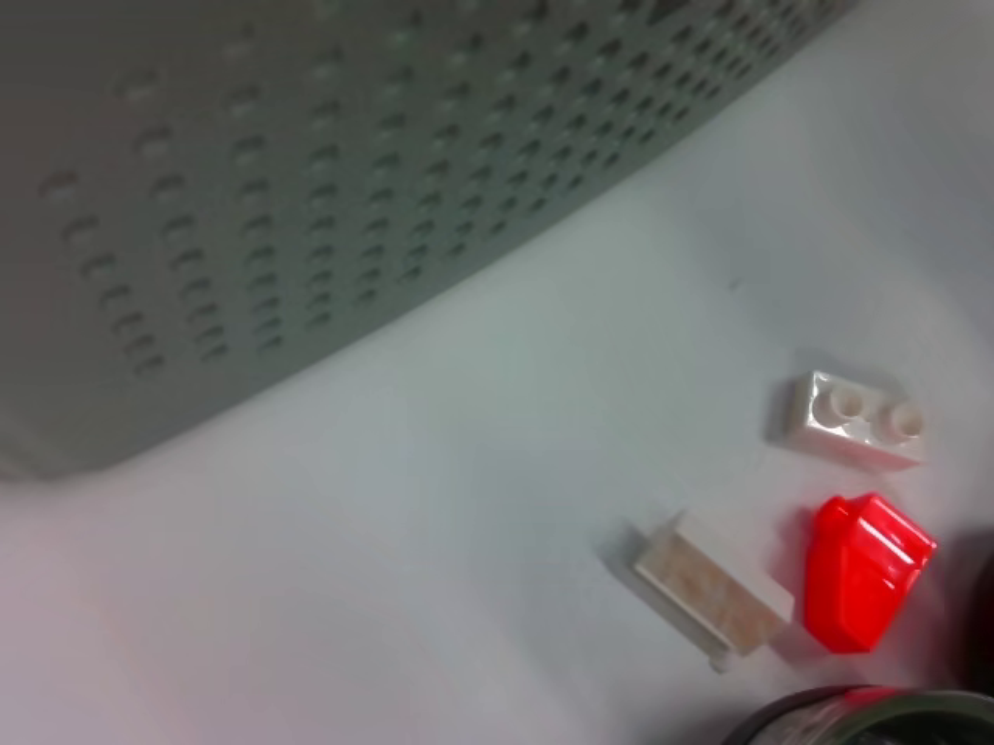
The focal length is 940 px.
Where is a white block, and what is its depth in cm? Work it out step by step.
Pixel: (850, 419)
Edges: (792, 406), (922, 440)
Apparent span = sqrt((922 - 792)^2 + (440 - 406)^2) = 134 px
Actual span: about 3.2 cm
Distance = focal length * actual span / apparent span = 940 * 3.2 / 134 = 22.4 cm
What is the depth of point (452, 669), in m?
0.203
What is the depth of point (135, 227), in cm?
11.1
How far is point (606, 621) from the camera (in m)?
0.212
